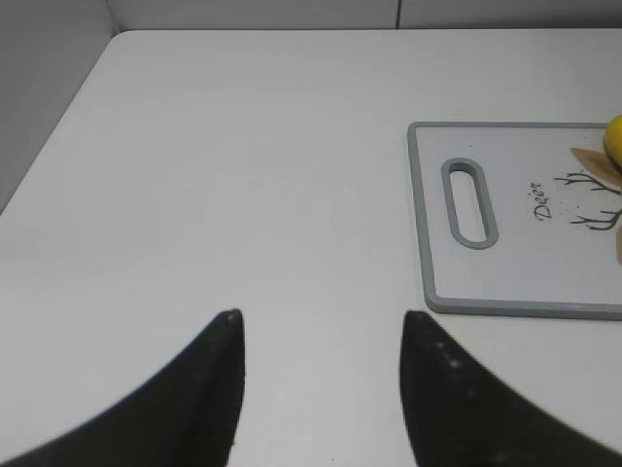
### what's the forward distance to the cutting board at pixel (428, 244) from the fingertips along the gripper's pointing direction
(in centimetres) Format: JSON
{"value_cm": 27.6}

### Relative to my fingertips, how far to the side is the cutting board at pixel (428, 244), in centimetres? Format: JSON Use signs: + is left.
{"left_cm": -9.5}

